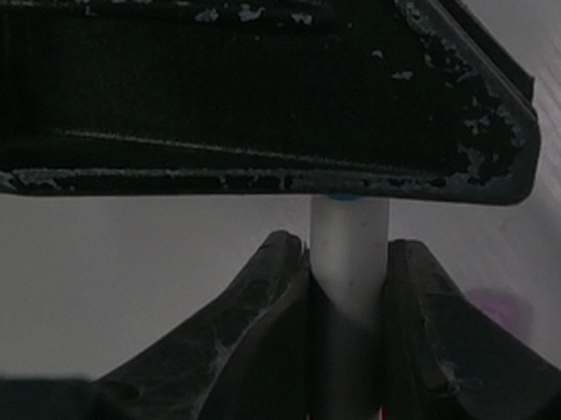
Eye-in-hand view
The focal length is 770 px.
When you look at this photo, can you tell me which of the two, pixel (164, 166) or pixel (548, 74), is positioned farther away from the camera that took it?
That would be pixel (548, 74).
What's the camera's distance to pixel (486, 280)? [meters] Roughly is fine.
Pixel (486, 280) sits about 0.25 m away.
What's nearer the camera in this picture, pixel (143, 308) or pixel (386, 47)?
Pixel (386, 47) is the nearer one.
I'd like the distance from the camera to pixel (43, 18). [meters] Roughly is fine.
The depth is 0.10 m.
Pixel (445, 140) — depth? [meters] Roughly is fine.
Its depth is about 0.10 m.
